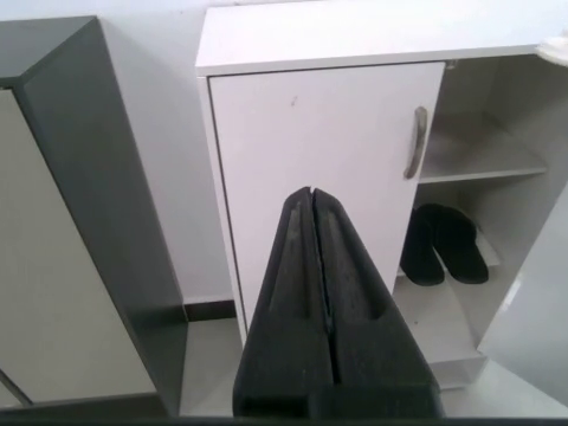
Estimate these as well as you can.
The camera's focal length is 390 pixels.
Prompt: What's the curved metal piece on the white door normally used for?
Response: Pulling the door open or closed

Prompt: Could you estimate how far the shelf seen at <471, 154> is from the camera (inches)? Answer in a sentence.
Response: The shelf seen at <471, 154> sits 22.5 inches from the camera.

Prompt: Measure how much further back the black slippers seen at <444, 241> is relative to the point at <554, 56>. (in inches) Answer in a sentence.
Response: Seen from the camera, the black slippers seen at <444, 241> lies further off than the point at <554, 56> by about 13.1 inches.

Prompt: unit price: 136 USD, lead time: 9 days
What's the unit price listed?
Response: 136 USD

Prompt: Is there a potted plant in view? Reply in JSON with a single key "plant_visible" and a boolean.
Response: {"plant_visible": false}

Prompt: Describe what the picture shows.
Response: A black gripper points toward a white cabinet with one door shut and the right side open, showing shelves with dark footwear inside, next to a grey cabinet on the left.

